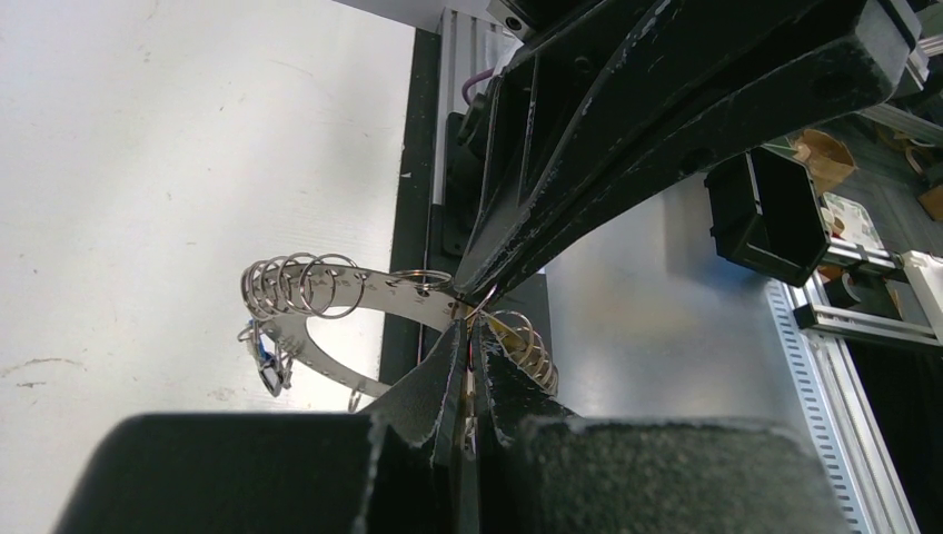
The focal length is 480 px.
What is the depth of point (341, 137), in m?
0.503
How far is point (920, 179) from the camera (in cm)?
302.4
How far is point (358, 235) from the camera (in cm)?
45.7
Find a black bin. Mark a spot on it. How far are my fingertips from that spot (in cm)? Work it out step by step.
Where the fingertips would meet: pixel (472, 331), depth ≈ 14.9 cm
Black bin: pixel (771, 236), depth ≈ 67.4 cm
Ahead = object depth - fingertip depth = 67.4 - 14.9 = 52.5 cm
Right of the fingertips ≈ 41.5 cm
Down from the fingertips ≈ -6.8 cm
Total distance = √(ahead² + right² + down²) = √(52.5² + 41.5² + (-6.8)²) = 67.3 cm
